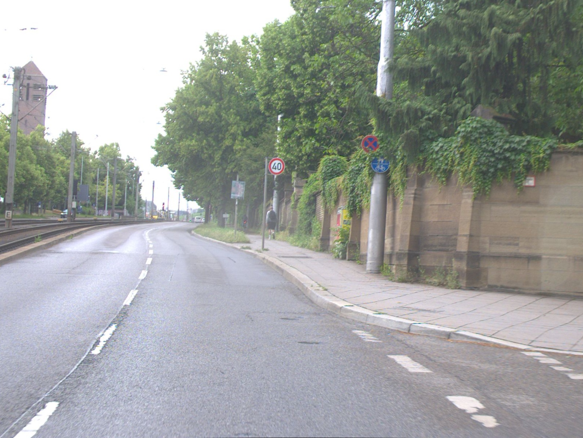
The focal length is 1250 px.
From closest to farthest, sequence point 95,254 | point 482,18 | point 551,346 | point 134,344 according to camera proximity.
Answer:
point 134,344 → point 551,346 → point 482,18 → point 95,254

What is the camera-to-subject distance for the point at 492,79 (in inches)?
959

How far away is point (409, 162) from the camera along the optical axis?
25644mm

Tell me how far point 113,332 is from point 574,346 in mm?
5487

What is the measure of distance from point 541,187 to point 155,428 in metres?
15.9

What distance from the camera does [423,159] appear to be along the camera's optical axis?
25025 mm

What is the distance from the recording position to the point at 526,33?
24335mm

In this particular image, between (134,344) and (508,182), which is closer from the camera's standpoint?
(134,344)

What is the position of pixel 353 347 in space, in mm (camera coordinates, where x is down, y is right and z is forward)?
(1431, 701, 13987)

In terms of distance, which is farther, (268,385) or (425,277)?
(425,277)

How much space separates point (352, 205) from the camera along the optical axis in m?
40.0

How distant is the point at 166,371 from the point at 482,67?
14439mm

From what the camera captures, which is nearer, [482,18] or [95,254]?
[482,18]

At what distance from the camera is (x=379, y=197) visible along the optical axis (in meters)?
31.8

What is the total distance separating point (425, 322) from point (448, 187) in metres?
8.87

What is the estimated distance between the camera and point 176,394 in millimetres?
10130

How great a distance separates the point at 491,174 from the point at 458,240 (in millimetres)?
1614

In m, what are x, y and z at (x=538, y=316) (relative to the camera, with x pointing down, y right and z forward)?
(1.47, 3.77, 19.06)

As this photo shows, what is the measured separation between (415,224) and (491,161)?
2595 mm

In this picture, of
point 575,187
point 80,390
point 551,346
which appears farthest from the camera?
point 575,187

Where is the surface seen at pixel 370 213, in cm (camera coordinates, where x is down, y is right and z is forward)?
(-14, 216, 3409)

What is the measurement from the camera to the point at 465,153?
23.9 meters

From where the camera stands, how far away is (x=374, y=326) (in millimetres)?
16780
